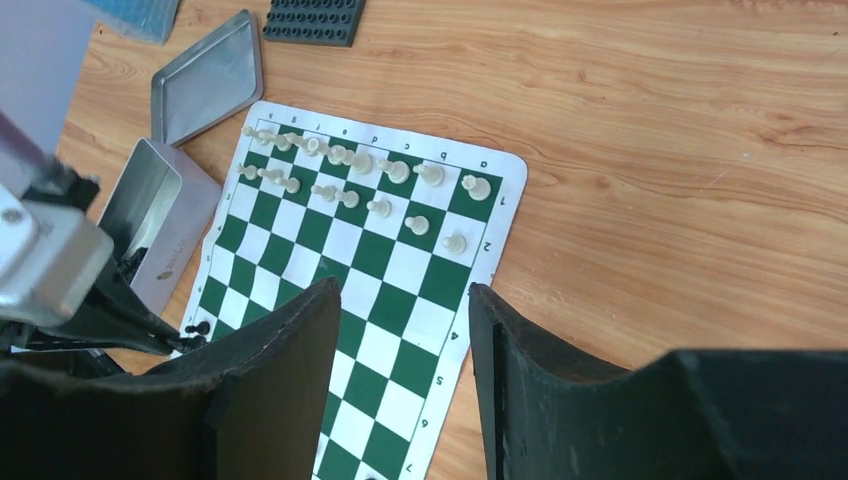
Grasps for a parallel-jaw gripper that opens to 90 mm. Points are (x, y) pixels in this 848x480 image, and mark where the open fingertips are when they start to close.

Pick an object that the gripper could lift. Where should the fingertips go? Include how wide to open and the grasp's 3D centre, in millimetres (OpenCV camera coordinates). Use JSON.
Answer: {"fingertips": [[378, 182], [414, 156]], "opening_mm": 41, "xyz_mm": [-20, -59, 376]}

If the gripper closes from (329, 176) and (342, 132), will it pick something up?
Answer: Yes

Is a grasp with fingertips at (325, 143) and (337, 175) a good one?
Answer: Yes

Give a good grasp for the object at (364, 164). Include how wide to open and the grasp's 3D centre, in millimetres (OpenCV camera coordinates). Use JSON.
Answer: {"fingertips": [[341, 185], [367, 131]], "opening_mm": 55, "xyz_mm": [-61, -74, 400]}

